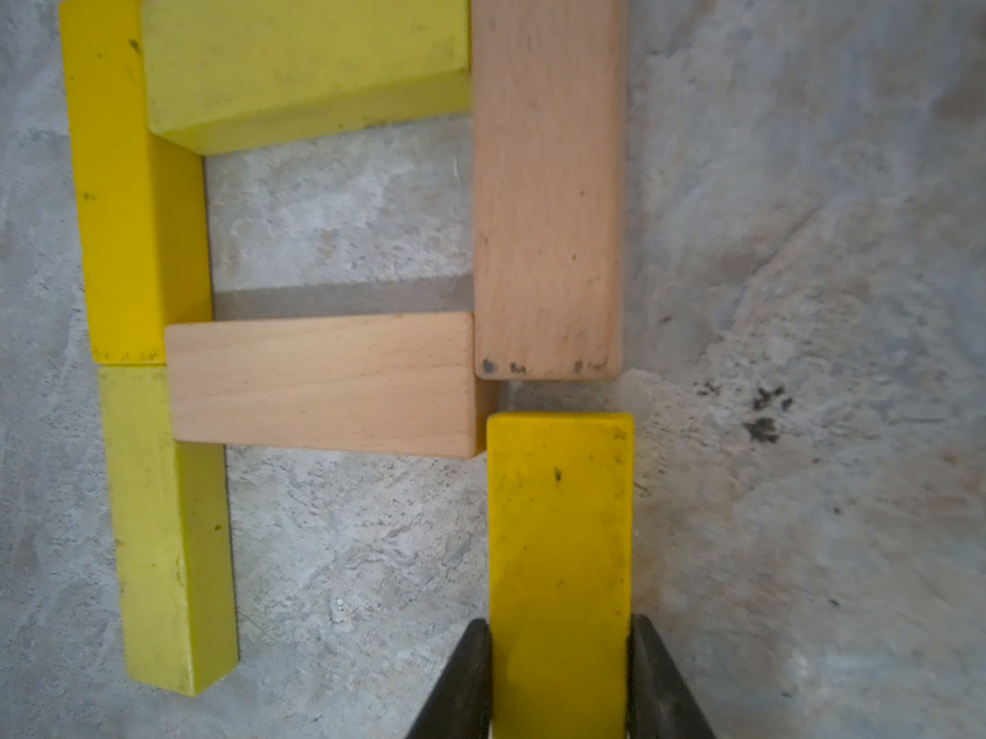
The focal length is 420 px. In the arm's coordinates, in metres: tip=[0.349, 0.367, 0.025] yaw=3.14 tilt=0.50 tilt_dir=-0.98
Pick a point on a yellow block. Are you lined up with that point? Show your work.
Yellow block: pixel (559, 518)
Going straight down, the gripper lands at: (555, 635)
Error right in the image ≈ 0.005 m
Error up in the image ≈ 0.030 m
Image right, in the arm's axes = (cos(yaw), sin(yaw)) = (cos(3.14), sin(3.14)) = (-1.000, 0.002)
Image up, in the arm's axes = (-sin(yaw), cos(yaw)) = (-0.002, -1.000)
Move = error right × image right + error up × image up = 0.005 × (-1.000, 0.002) + 0.030 × (-0.002, -1.000) = (-0.005, -0.030) m
Goal = tip + move = (0.349, 0.367) + (-0.005, -0.030) = (0.344, 0.337) m
Length of the move = √((-0.005)² + (-0.030)²) = 0.030 m
Lined up (within 0.02 m)? 0.030 ≥ 0.02, so no
